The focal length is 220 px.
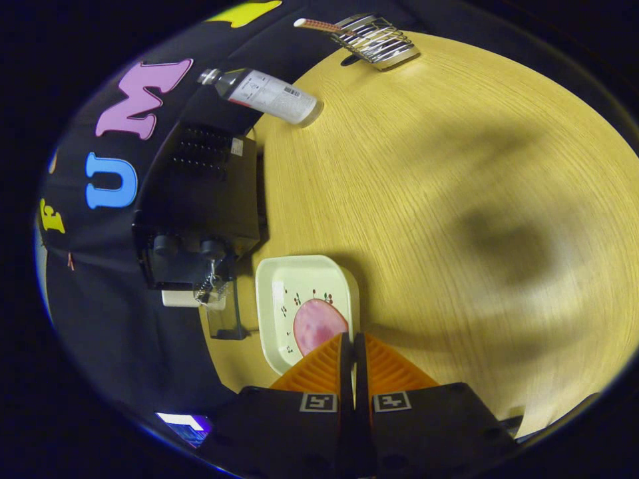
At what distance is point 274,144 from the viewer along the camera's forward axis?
1.101 feet

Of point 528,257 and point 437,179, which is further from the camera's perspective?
point 437,179

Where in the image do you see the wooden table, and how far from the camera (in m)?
[484, 166], 0.111 m

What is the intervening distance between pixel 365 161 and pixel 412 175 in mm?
54

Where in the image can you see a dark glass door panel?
(225, 316)

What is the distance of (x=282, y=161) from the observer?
304 mm

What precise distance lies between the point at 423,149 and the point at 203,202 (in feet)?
0.836

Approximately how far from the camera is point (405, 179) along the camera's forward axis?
6.28 inches

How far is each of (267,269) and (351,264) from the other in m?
0.102

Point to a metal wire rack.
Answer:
[377, 41]

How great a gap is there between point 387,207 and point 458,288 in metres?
0.092

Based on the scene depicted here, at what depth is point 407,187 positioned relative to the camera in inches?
6.22

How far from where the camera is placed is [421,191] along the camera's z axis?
14.9cm

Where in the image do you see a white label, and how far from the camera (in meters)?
(265, 95), 0.208 meters

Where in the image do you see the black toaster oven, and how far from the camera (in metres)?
(199,199), 0.248 metres

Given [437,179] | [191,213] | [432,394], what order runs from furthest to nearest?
[191,213]
[437,179]
[432,394]

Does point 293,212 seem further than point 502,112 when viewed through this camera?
Yes

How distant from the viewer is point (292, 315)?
22.1cm

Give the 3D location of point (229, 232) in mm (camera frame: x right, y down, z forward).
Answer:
(-113, -11, 258)

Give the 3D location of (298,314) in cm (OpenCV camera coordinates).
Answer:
(-2.3, 8.6, 20.9)

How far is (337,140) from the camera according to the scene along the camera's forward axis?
21.9cm

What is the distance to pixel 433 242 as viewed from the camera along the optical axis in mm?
141

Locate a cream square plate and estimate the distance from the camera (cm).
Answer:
[281, 283], 24.2 cm
